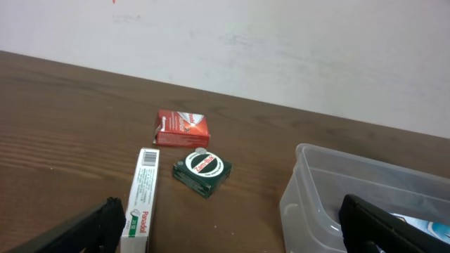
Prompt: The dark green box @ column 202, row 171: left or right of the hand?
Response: Left, that's it.

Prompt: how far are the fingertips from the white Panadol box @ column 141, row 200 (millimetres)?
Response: Around 160 mm, I'd say.

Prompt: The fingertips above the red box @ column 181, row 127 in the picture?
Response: No.

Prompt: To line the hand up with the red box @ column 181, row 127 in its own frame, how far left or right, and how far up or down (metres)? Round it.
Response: To line the gripper up with the red box @ column 181, row 127 in its own frame, it should move 0.08 m left and 0.10 m down.

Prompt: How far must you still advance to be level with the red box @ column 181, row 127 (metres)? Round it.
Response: Something like 0.27 m.

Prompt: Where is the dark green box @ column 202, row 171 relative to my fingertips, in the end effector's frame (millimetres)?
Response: It's 34 mm left, 123 mm down and 189 mm forward.

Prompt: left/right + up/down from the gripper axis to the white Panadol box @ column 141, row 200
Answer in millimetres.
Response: It's 84 mm left and 92 mm down.

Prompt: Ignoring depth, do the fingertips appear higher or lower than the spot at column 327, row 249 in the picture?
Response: The fingertips are higher in the picture.

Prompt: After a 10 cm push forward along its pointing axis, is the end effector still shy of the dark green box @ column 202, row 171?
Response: Yes

